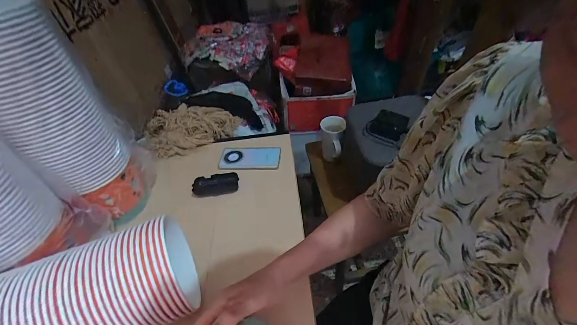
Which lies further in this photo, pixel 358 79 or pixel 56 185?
pixel 358 79

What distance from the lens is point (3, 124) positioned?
388 mm

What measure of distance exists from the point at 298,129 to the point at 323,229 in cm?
97.9

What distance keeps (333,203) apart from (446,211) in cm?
73.6

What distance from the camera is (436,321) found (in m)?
0.26

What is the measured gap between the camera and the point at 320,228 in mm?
441

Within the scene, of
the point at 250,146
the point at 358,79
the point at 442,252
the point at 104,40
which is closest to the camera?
the point at 442,252

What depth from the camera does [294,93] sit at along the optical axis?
1.43 m

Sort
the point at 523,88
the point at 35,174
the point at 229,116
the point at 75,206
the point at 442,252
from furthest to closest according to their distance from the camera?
1. the point at 229,116
2. the point at 75,206
3. the point at 35,174
4. the point at 442,252
5. the point at 523,88

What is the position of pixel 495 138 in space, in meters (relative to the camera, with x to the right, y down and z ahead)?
(0.189, -0.021, 0.245)

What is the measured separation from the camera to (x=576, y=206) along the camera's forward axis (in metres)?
0.18

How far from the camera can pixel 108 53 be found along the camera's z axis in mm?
1043

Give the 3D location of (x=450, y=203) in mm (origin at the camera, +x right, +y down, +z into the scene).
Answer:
(164, 42, 272)

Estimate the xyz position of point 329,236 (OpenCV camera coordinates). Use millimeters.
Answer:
(65, 117, 425)

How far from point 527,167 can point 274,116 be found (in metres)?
1.12

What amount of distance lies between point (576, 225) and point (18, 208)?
65.7cm

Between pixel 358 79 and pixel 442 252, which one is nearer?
pixel 442 252

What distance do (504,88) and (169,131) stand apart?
0.74 meters

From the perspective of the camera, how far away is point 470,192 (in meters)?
0.26

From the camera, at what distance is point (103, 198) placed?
54.0 centimetres

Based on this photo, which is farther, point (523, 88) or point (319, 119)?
point (319, 119)

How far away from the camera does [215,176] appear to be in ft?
2.17

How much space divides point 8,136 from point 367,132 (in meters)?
0.69
